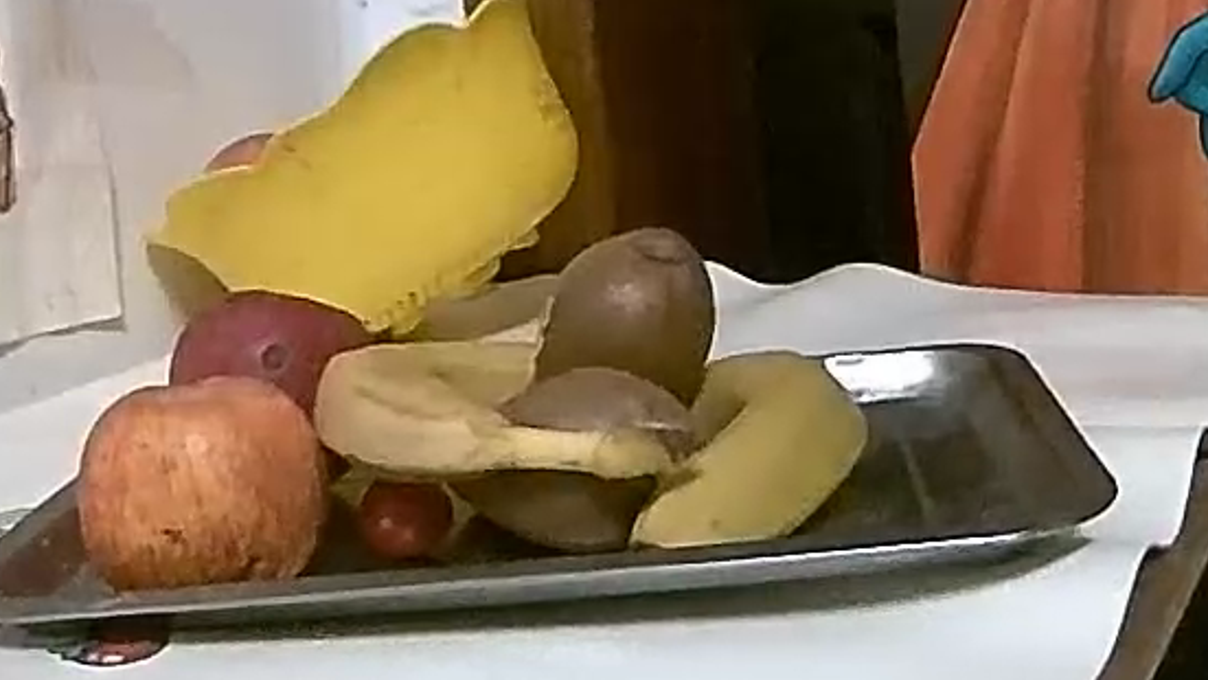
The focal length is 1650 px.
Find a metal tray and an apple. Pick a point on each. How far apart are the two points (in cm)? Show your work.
Metal tray: at (978, 463), depth ~ 45.6 cm
Apple: at (198, 474), depth ~ 41.6 cm
Gap in the image plane ~ 21.4 cm
Depth gap = 45.6 - 41.6 = 4.0 cm
Distance = sqrt(gap in the image plane**2 + depth gap**2) = sqrt(21.4**2 + 4.0**2) = 21.8 cm
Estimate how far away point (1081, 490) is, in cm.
39.7
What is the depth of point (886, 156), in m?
1.02
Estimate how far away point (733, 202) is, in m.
1.01
